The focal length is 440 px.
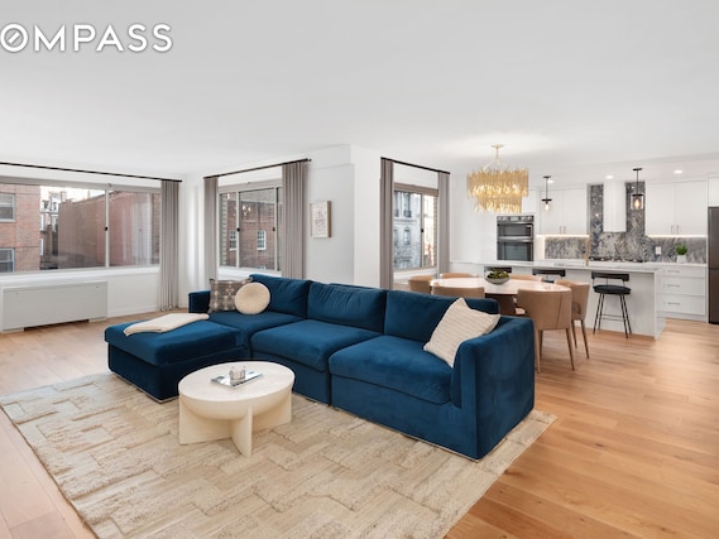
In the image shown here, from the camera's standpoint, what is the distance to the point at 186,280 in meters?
8.37

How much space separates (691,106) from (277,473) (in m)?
4.59

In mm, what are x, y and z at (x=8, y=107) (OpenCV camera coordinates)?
(-3150, -1449, 3884)

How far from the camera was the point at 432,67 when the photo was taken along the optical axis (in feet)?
10.2

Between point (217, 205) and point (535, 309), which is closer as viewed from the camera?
point (535, 309)

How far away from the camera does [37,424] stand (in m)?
3.13

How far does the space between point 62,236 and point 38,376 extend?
361 cm

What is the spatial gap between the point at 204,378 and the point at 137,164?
17.4 ft

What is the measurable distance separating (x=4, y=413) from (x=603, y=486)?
4.17 m

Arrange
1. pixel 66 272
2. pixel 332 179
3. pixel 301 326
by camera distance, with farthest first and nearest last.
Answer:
pixel 66 272, pixel 332 179, pixel 301 326

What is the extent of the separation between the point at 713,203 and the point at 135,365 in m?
8.13

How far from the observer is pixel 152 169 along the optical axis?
7573mm

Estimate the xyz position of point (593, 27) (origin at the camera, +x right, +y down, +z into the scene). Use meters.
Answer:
(1.33, -1.38, 2.55)

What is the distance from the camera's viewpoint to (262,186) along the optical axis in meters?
7.13

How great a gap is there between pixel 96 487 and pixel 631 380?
436 centimetres

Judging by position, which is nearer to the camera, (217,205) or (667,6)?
(667,6)

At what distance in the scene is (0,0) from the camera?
2173 millimetres

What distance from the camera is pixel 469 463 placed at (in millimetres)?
2664

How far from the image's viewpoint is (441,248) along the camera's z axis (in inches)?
313

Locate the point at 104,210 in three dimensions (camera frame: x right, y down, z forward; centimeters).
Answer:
(-435, -101, 742)

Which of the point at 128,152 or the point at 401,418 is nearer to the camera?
the point at 401,418

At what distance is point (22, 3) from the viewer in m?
2.21

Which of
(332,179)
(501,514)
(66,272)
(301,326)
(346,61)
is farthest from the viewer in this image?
(66,272)
